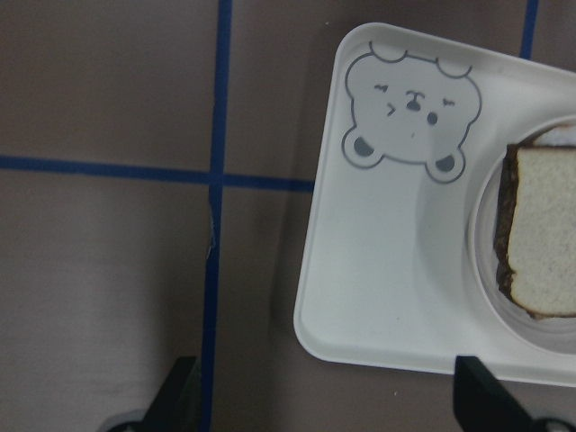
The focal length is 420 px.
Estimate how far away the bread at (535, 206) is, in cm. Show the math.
True size ≈ 14.6 cm
Edge pixels: (535, 139), (535, 317)
Size in the image = 317 − 139 = 178 px
Depth = focal length × true size / size in the image = 420 × 14.6 / 178 = 34.4 cm
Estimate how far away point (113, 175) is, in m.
0.318
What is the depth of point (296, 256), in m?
0.342
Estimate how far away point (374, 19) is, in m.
0.337
